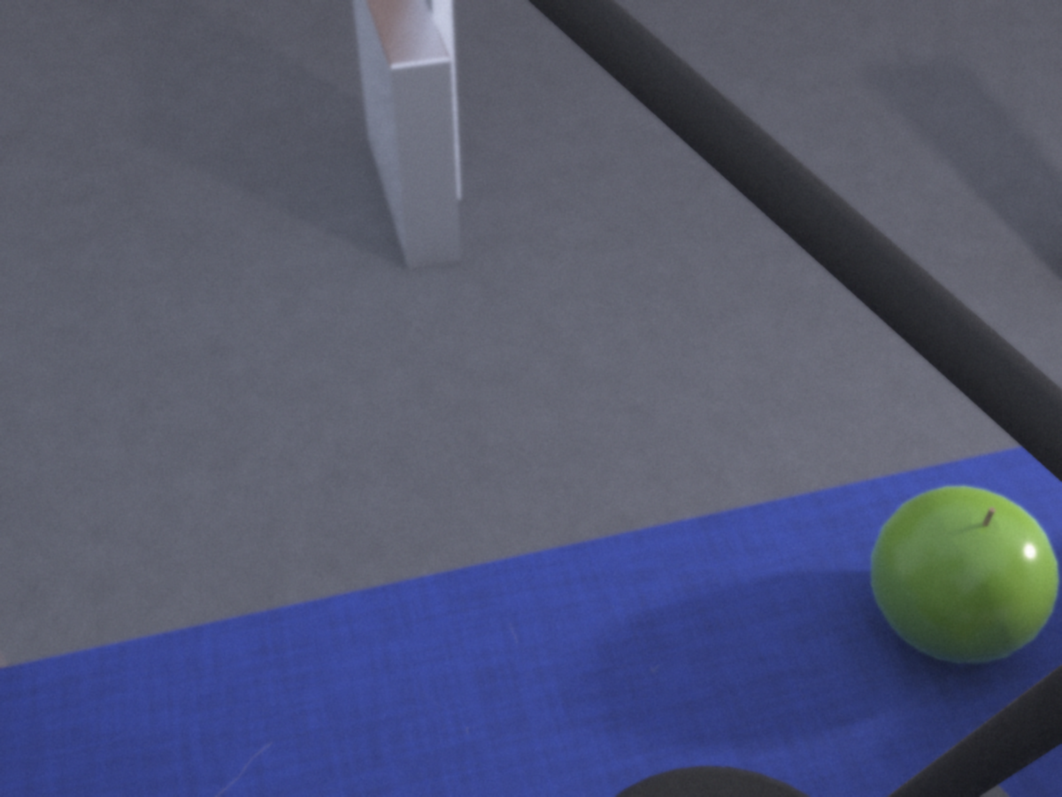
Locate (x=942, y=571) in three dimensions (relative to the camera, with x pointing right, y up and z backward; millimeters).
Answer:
(172, -73, -487)

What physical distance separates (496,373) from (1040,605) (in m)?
1.494

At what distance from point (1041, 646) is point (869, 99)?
2.205m

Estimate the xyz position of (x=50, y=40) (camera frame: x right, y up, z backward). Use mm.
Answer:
(-1114, 829, -2690)

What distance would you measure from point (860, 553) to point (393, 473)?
4.217ft

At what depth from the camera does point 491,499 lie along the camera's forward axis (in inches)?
69.47

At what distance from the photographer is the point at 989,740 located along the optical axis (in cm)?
25.2

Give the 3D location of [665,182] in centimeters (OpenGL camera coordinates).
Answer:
(26.8, 43.1, -232.4)

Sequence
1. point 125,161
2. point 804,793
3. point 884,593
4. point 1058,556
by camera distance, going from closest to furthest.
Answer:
point 804,793 → point 884,593 → point 1058,556 → point 125,161

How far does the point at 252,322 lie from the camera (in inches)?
80.04

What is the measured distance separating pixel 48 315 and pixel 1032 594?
6.224 ft

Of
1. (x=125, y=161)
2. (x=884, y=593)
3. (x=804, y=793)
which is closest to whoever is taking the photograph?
(x=804, y=793)

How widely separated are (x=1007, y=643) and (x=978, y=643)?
13mm

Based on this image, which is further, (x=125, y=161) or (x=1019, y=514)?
(x=125, y=161)

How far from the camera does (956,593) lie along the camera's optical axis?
484 mm

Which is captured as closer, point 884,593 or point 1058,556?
point 884,593

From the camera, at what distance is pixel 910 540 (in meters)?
0.500

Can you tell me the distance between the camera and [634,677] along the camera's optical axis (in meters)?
0.522

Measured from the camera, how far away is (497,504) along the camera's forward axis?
1759 mm

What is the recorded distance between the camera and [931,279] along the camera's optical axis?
211mm

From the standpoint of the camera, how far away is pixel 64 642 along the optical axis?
5.212 feet

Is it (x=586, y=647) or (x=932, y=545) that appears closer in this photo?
(x=932, y=545)

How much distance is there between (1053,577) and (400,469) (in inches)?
54.24
